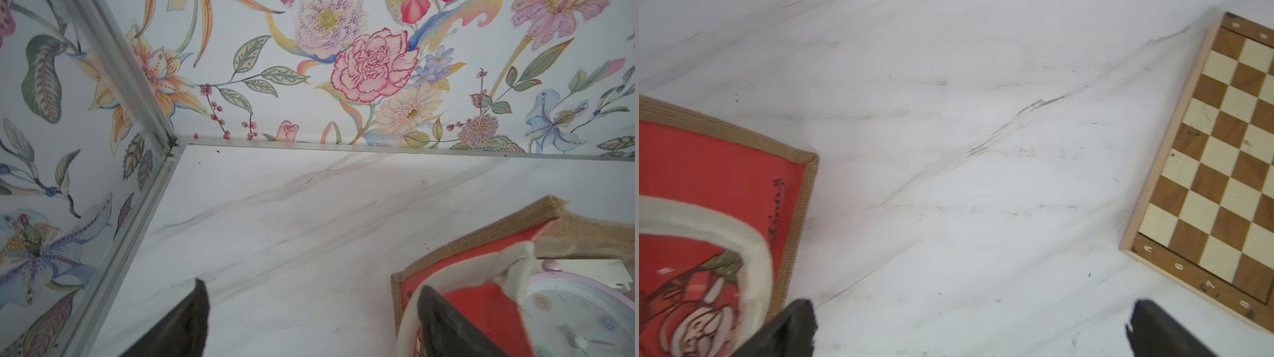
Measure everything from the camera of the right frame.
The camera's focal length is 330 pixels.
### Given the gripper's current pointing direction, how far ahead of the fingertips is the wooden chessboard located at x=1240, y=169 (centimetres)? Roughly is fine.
18

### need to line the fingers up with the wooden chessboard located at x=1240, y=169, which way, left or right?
right

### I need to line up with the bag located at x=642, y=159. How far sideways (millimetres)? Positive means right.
-177

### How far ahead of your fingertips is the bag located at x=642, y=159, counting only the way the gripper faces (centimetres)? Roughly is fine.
9

